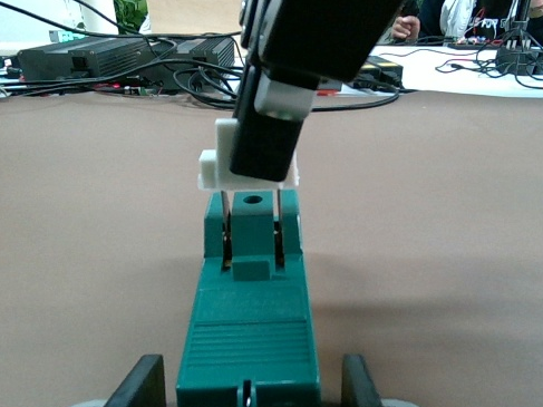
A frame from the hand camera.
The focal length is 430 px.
<question>Tell me: the lever seen at <216, 163> or the spot at <415, 120>, which is nearer the camera? Return JSON.</question>
<answer>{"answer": "lever seen at <216, 163>"}</answer>
<question>Which has the larger depth value, the spot at <181, 339> or the spot at <22, 113>? Return JSON.</question>
<answer>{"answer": "spot at <22, 113>"}</answer>
<question>Are the camera and the spot at <289, 242> separated by more than 300 mm? Return JSON.</question>
<answer>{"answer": false}</answer>
